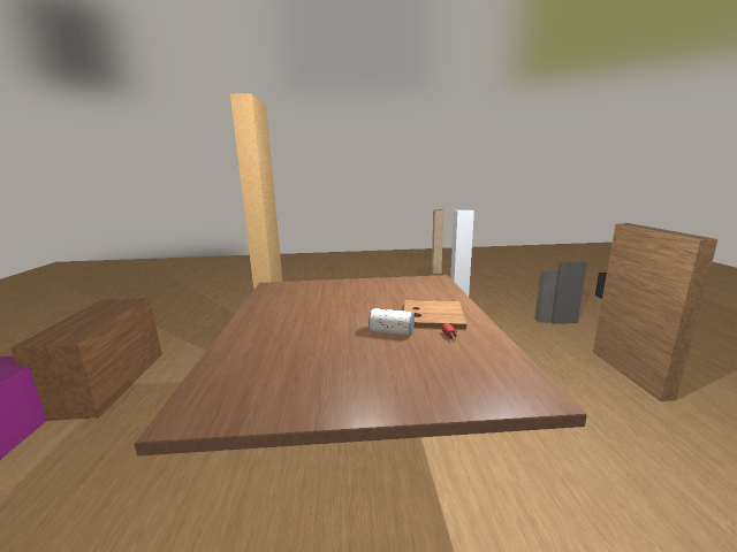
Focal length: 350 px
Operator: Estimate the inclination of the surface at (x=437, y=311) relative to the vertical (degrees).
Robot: 90
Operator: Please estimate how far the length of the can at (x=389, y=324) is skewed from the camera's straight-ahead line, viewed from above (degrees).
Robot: 73
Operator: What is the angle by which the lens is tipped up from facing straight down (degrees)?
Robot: 74
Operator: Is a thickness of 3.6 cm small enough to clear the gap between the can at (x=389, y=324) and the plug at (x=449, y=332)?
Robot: Yes.
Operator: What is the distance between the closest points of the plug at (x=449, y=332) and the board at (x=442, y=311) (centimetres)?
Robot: 1.6
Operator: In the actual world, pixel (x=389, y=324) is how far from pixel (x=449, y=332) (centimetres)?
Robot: 16.6
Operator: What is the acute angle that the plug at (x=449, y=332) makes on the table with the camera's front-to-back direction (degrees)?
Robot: 11
